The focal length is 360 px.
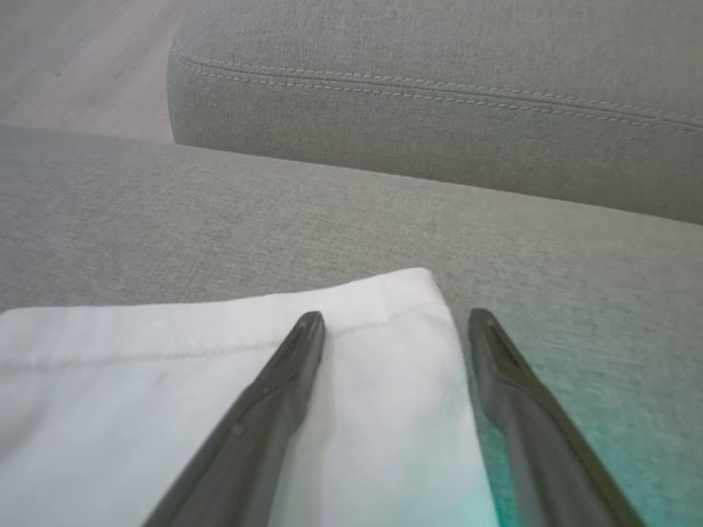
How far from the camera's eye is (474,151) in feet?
0.79

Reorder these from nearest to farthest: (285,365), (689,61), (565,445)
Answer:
(565,445), (285,365), (689,61)

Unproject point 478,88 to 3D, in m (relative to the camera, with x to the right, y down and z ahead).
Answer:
(0.079, -0.109, 0.227)

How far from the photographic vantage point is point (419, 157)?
252 millimetres

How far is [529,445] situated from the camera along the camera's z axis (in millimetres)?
62

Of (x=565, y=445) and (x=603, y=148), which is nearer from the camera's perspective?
(x=565, y=445)

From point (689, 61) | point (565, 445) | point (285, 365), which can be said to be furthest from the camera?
point (689, 61)

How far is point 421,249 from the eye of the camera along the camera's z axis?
0.399 ft

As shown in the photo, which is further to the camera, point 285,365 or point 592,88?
point 592,88

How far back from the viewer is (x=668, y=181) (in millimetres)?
210

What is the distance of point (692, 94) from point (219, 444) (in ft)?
0.96

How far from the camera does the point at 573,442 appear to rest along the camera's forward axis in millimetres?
59

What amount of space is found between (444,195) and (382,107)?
0.13 meters

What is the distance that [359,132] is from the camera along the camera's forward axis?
25.7 cm

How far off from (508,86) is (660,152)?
0.10 meters

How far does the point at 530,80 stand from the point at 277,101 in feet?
0.55

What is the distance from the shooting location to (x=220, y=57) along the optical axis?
0.28m

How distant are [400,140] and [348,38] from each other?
0.241ft

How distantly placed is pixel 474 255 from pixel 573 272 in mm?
31

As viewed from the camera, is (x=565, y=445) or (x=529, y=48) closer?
(x=565, y=445)

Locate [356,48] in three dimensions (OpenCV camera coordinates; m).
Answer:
(0.004, -0.140, 0.247)

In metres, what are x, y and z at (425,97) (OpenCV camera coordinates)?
(0.048, -0.106, 0.237)

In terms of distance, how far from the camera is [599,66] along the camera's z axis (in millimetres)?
209
